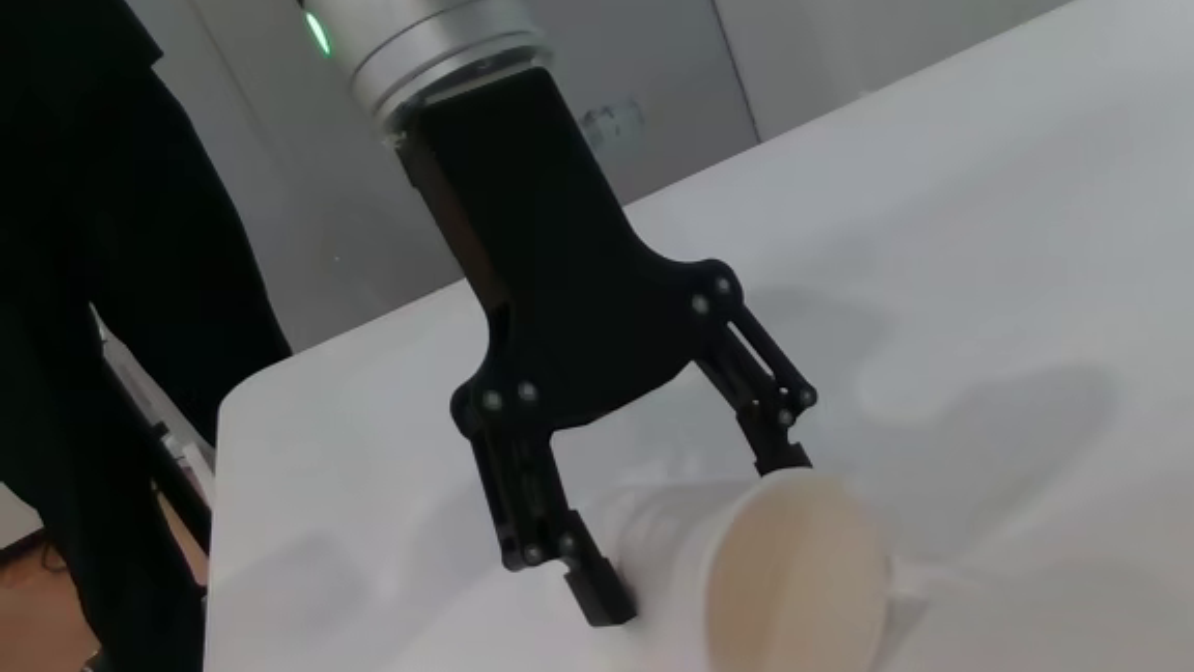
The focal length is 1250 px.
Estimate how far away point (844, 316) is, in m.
0.553
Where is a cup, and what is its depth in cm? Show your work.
Location: (757, 579)
Edges: (625, 626), (889, 595)
Apparent size = sqrt((889 - 625)^2 + (626 - 595)^2) = 266 px
Actual size ≈ 7.5 cm
Distance = focal length * actual size / apparent size = 1250 * 7.5 / 266 = 35.2 cm
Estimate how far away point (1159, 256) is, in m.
0.513
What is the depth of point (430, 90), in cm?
31.9
